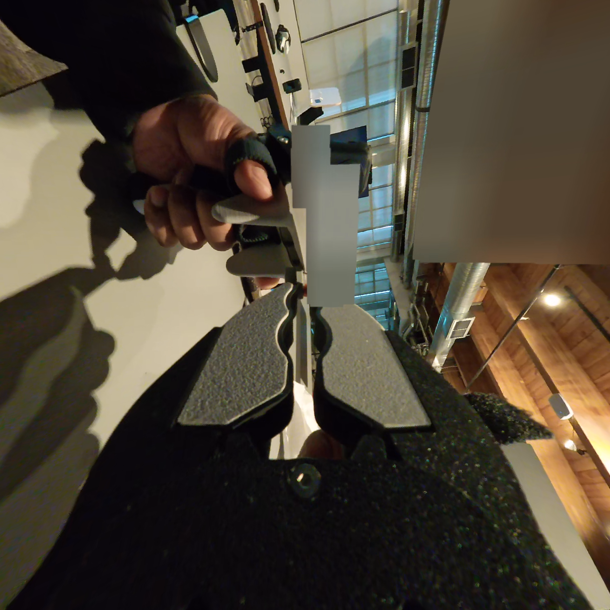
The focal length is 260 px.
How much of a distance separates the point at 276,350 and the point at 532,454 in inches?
35.67

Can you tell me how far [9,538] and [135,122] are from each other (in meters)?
0.25

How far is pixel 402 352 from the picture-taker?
3.35 inches

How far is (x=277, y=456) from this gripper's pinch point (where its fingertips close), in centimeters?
37.9

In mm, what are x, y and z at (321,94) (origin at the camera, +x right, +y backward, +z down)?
(129, -1983, -1631)

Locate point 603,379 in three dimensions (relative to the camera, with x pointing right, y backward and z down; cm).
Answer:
(320.5, -275.1, 80.4)

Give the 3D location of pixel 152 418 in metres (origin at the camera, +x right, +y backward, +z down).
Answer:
(-0.038, -0.064, 0.029)

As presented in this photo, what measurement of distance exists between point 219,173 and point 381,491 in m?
0.20

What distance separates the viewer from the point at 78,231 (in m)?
0.16

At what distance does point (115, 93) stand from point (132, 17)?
0.05 meters

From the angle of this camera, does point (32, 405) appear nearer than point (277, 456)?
Yes

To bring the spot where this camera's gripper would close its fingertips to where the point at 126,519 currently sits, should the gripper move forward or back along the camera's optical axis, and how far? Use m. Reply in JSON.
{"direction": "back", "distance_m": 0.100}

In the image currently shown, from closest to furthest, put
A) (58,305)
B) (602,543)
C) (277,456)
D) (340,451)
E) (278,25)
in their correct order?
(340,451)
(58,305)
(277,456)
(278,25)
(602,543)

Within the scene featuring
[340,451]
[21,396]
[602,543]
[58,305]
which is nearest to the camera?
[340,451]

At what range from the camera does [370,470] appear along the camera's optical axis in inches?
2.02

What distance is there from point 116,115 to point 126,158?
0.095 feet

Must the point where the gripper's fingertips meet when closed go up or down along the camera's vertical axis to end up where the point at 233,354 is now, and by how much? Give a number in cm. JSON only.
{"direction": "down", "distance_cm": 2.6}

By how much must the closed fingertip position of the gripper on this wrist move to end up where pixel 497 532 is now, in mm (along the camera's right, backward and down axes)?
(33, 100, 48)

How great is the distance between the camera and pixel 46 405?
128mm

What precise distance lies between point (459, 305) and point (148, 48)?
4.78m

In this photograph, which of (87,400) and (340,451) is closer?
(340,451)

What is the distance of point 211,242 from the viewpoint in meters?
0.19

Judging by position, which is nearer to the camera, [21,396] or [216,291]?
[21,396]

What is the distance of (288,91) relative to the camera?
171.4 centimetres

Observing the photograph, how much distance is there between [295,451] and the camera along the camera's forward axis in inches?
17.29

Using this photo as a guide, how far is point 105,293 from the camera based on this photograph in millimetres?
170

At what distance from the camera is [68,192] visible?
156 mm
